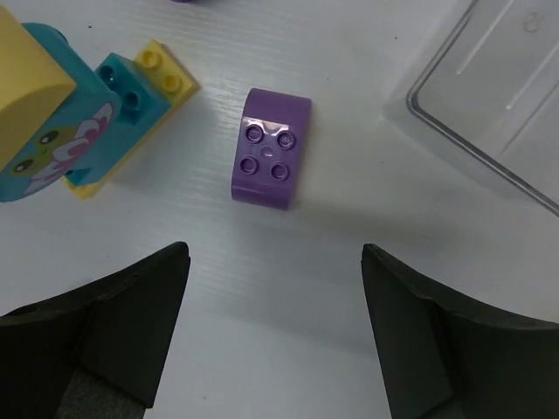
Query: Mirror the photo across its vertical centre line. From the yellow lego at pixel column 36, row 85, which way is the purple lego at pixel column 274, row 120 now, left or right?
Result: Left
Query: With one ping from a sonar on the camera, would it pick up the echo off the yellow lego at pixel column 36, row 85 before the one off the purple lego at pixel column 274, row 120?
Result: Yes
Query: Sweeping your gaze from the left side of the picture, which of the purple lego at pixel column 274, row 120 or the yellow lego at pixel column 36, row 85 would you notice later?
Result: The purple lego
